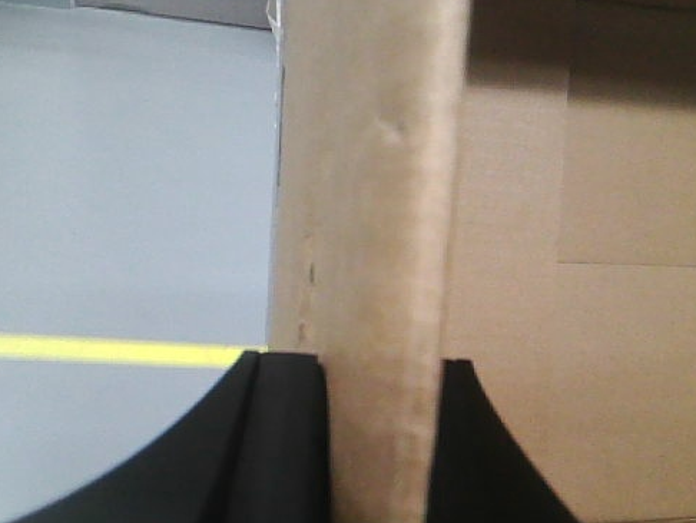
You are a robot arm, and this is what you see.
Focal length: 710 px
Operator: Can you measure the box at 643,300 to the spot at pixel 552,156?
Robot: 0.088 m
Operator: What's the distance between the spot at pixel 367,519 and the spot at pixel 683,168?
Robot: 0.338 m
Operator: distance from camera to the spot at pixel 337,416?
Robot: 0.096 m
